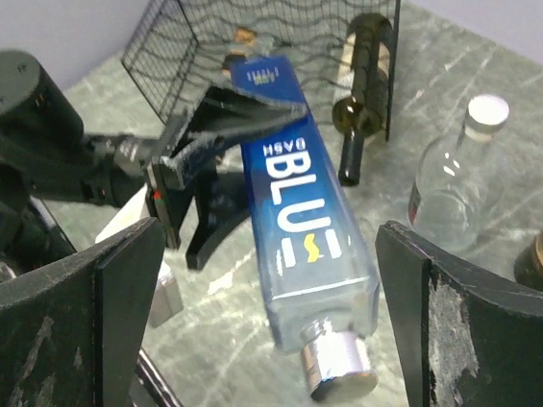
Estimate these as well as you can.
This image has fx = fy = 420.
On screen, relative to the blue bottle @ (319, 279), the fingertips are higher.
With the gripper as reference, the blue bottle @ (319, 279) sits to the right.
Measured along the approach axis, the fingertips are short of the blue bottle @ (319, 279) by 16 mm.
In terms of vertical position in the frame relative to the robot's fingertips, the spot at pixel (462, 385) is further down.
